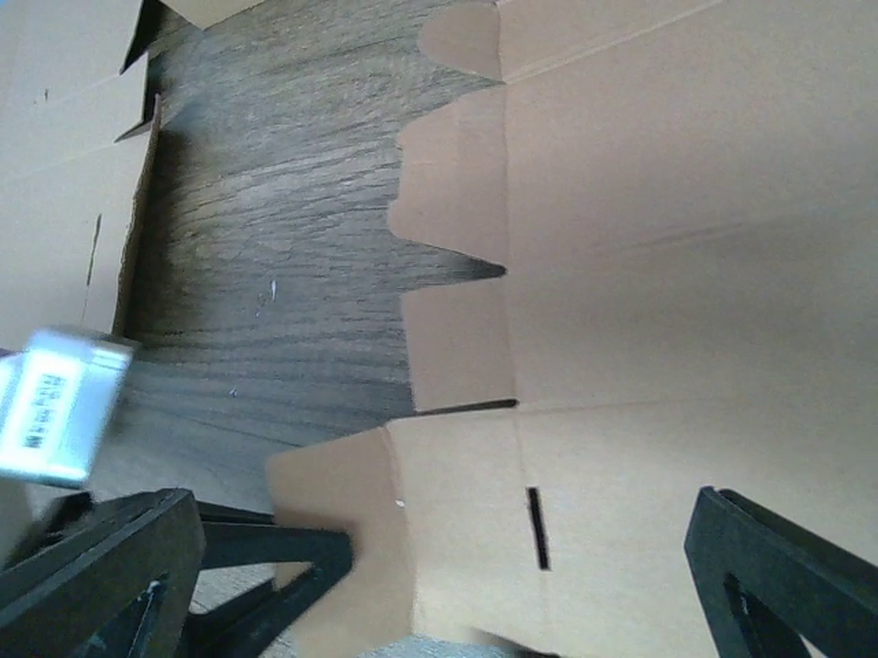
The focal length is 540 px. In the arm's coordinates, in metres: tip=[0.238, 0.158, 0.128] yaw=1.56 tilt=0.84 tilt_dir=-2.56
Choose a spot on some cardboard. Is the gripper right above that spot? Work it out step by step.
Cardboard: pixel (666, 172)
Going straight down, the gripper lands at: (612, 488)
Offset right in the image ≈ 0.028 m
Offset up in the image ≈ 0.113 m
Image right, in the arm's axes = (cos(yaw), sin(yaw)) = (cos(1.56), sin(1.56)) = (0.011, 1.000)
Image up, in the arm's axes = (-sin(yaw), cos(yaw)) = (-1.000, 0.011)
Move = offset right · image right + offset up · image up = 0.028 · (0.011, 1.000) + 0.113 · (-1.000, 0.011) = (-0.113, 0.029) m
New position = tip + move = (0.238, 0.158) + (-0.113, 0.029) = (0.125, 0.187) m
Distance to move = √((-0.113)² + 0.029²) = 0.117 m
Lined up (within 0.02 m)? 0.117 ≥ 0.02, so no
